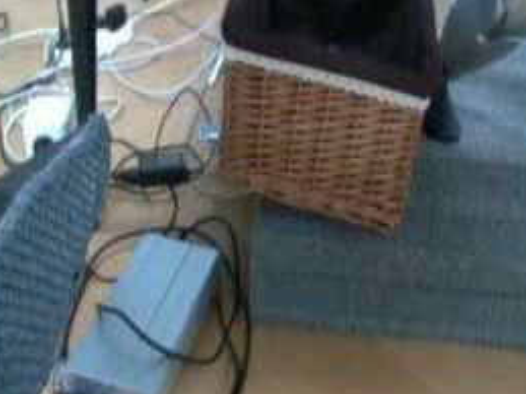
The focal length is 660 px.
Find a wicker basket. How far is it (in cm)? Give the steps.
Position in the image: (317, 141)
Edge pixels: (225, 117), (411, 167)
Span in the image = √((411 − 225)² + (167 − 117)²) = 193 px
True span ≈ 28.4 cm
Distance = focal length × true span / span in the image = 660 × 28.4 / 193 = 97.1 cm
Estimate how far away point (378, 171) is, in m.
0.991
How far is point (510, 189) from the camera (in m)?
1.130
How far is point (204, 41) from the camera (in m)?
1.759
